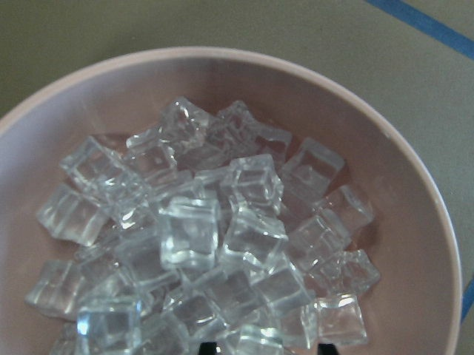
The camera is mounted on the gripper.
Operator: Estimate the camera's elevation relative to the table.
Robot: The camera is at 21.3cm.
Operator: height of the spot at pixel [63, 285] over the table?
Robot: It's 4.7cm up.
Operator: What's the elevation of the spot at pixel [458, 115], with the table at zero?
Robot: Its height is 0.0cm.
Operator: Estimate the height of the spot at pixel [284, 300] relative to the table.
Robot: Its height is 5.6cm.
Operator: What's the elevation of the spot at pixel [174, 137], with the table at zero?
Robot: Its height is 4.4cm.
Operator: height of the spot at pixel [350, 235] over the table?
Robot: It's 5.1cm up.
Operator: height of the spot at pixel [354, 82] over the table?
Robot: It's 0.0cm up.
